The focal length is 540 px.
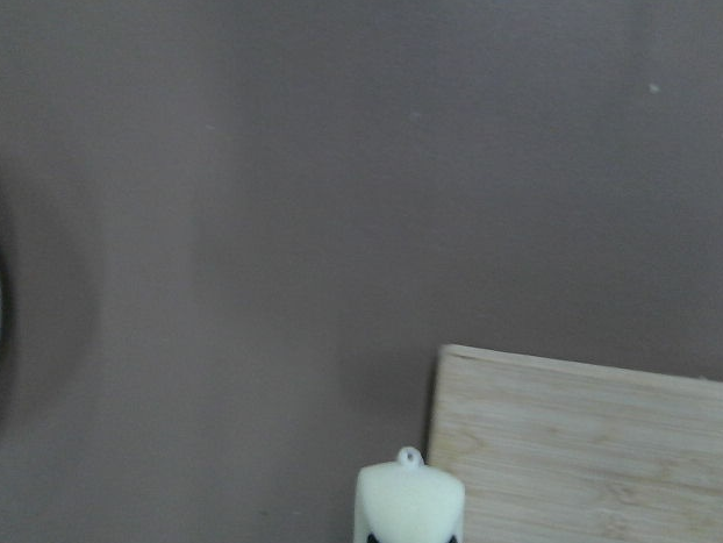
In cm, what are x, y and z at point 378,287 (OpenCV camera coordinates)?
(0.7, 0.7, 23.2)

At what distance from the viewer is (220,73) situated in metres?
0.236

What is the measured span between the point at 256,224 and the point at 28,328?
123 mm

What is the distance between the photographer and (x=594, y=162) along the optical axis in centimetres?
21.8

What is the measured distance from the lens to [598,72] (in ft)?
0.708

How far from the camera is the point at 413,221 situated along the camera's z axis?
0.751ft

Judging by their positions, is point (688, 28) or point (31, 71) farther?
point (31, 71)

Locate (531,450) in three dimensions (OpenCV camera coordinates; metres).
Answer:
(0.066, 0.070, 0.208)

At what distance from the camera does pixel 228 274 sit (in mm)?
241

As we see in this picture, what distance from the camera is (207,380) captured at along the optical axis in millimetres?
246

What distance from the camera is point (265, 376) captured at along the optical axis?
242 mm

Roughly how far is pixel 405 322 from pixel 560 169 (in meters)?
0.091

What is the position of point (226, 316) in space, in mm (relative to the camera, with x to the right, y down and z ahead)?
(-61, 20, 242)

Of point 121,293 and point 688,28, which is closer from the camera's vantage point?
point 688,28

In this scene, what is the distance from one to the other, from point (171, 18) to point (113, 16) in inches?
1.09

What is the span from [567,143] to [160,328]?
19.5cm

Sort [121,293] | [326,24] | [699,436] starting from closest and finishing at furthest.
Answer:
[699,436] → [326,24] → [121,293]

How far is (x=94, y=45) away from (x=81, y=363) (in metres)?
0.146

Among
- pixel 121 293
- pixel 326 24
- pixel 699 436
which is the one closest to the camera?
pixel 699 436

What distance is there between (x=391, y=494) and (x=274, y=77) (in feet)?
0.569

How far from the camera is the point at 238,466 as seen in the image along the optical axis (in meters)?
0.246

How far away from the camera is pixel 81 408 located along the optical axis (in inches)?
10.06
